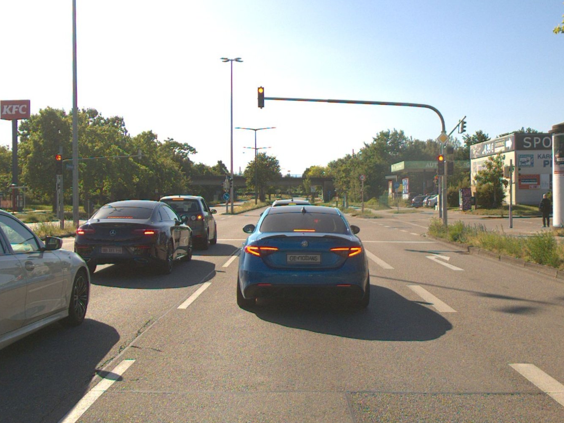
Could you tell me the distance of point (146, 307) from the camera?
32.2ft

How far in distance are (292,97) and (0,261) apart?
2379 cm

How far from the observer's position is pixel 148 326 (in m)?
8.32

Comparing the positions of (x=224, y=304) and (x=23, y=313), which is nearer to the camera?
(x=23, y=313)

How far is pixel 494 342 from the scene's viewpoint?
7401 millimetres

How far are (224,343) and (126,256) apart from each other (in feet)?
19.9

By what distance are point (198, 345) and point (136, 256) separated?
6137 millimetres

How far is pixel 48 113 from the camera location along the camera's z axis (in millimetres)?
75296

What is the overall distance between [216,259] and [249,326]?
29.8 feet

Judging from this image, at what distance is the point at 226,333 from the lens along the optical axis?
315 inches

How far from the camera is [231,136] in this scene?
65947 millimetres

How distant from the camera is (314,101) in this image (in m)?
29.3

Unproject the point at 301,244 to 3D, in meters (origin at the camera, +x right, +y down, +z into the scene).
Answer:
(0.26, 0.42, 9.01)

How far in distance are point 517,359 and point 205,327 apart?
11.9 feet

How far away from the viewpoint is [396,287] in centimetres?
1190

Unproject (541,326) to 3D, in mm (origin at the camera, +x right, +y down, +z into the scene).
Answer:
(3256, 1375, 8421)

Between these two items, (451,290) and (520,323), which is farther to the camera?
(451,290)

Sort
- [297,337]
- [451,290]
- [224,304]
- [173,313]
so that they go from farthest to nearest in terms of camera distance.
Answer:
[451,290] → [224,304] → [173,313] → [297,337]

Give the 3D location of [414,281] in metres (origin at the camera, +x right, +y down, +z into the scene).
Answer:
(2.55, 1.28, 13.01)

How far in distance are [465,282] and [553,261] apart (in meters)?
3.33

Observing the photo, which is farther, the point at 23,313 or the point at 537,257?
the point at 537,257

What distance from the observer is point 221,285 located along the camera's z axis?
12120mm

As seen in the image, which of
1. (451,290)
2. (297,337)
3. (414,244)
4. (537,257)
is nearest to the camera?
(297,337)
